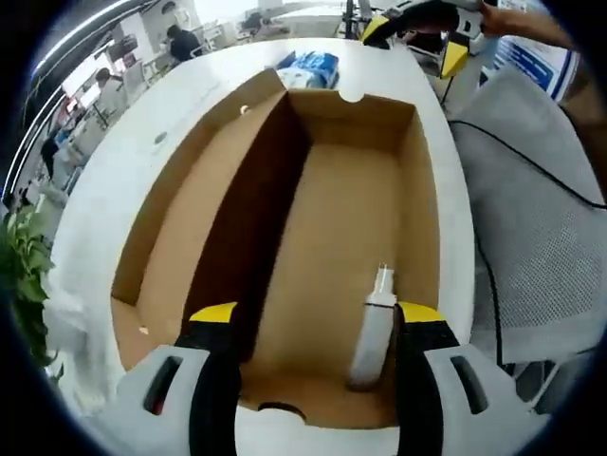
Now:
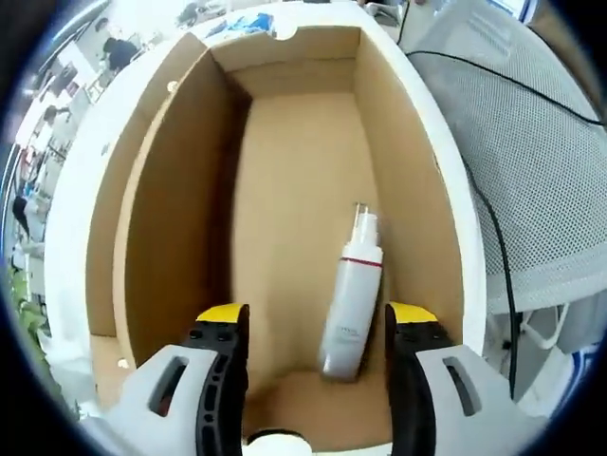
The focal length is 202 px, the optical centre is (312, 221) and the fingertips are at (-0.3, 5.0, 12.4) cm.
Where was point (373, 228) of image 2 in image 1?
[390, 280]
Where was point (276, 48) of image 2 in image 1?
[342, 106]
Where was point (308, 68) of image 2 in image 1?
[364, 127]
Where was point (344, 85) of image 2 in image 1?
[390, 148]
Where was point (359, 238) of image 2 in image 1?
[379, 289]
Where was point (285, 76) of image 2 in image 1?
[345, 130]
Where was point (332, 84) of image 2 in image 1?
[381, 144]
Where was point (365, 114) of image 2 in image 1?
[403, 181]
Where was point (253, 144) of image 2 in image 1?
[308, 183]
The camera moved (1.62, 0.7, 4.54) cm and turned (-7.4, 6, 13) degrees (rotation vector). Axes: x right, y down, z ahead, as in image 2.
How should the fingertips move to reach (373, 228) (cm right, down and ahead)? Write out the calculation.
In image 1: (390, 280)
Lens distortion: small
Corrected for the turn = (390, 280) rotated by (7.4, -6, -13) degrees = (373, 236)
Disparity in y = 236 - 228 = 8 px, too small to triangulate
Estimated depth ≈ 13.8 cm
Right of the camera = (x - centre x) · depth / focal length = (373 - 312) · 13.8 / 202 = 4.2 cm
Down from the camera = (y - centre y) · depth / focal length = (228 - 221) · 13.8 / 202 = 0.5 cm
Offset = (right, down, depth) - fingertips = (4.2, 0.5, 13.8) - (-0.3, 5.0, 12.4) = (4.5, -4.5, 1.4) cm
Between the fingers? no
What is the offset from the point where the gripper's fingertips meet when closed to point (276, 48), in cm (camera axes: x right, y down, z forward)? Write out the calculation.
In image 1: (342, 106)
Lens distortion: too large to triangulate
Estimated depth ≈ 14.0 cm
Right of the camera ≈ -3.5 cm
Down from the camera ≈ -16.6 cm
Offset = (right, down, depth) - fingertips = (-3.5, -16.6, 14.0) - (-0.3, 5.0, 12.4) = (-3.2, -21.6, 1.6) cm
Between the fingers? no
